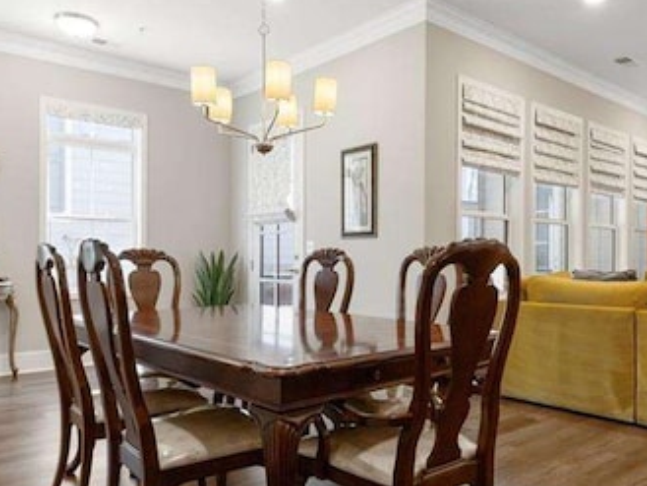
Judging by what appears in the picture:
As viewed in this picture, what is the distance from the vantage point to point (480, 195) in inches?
200

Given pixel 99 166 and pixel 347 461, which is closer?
pixel 347 461

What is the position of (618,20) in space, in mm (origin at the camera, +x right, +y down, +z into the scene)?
(2461, -1842, 4729)

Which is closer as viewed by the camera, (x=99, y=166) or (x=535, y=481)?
(x=535, y=481)

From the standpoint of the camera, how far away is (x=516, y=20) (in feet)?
15.8

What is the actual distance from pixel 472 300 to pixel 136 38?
15.6 feet

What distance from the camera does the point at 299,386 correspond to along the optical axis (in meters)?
1.59

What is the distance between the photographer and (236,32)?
17.0ft

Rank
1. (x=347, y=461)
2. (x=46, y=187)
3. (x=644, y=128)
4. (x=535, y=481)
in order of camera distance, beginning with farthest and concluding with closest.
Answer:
(x=644, y=128) > (x=46, y=187) > (x=535, y=481) > (x=347, y=461)

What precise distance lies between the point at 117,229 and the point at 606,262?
546cm

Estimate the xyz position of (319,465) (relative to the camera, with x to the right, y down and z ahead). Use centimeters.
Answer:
(-1, 68, 177)

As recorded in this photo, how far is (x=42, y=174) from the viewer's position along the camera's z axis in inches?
215

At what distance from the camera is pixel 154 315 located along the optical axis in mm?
2993

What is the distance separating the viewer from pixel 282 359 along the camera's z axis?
1.70 metres

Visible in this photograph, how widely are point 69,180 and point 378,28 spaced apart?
318 cm

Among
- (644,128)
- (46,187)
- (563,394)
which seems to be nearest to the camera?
(563,394)

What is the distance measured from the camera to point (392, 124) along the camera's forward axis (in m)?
4.68

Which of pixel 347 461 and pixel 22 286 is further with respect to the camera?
pixel 22 286

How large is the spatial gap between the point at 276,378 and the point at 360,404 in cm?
89

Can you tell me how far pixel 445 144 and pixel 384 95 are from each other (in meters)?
0.66

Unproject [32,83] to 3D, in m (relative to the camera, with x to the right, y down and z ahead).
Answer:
(-2.55, -1.40, 5.44)

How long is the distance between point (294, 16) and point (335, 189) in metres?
1.45

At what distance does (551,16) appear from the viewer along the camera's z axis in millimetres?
4705
